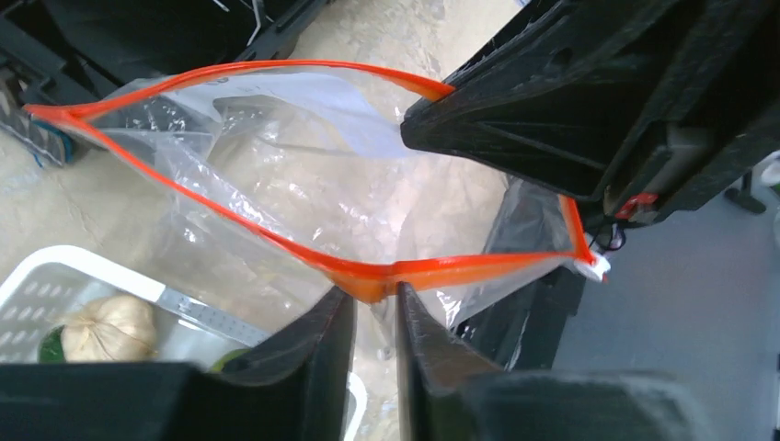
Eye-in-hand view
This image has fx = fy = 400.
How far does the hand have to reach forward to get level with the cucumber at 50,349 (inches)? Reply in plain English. The axial distance from the jaws to the cucumber at 50,349 is 0.8 inches.
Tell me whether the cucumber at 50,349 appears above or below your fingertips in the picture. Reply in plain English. The cucumber at 50,349 appears below the fingertips in the picture.
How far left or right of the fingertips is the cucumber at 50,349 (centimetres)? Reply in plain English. Compared with the fingertips, the cucumber at 50,349 sits off to the side by 20.3 centimetres to the left.
